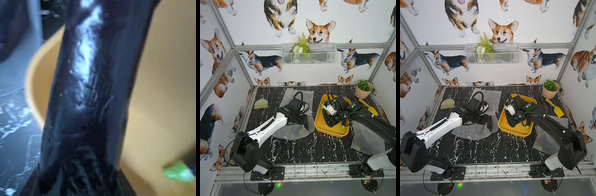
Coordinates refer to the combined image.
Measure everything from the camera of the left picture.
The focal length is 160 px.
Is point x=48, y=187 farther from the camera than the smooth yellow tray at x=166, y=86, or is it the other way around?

smooth yellow tray at x=166, y=86

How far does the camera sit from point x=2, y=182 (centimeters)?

26.2

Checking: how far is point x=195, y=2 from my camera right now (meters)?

0.206

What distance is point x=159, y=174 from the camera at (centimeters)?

24.1

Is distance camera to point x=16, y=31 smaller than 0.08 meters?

No.

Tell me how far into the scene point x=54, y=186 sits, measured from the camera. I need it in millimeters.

70

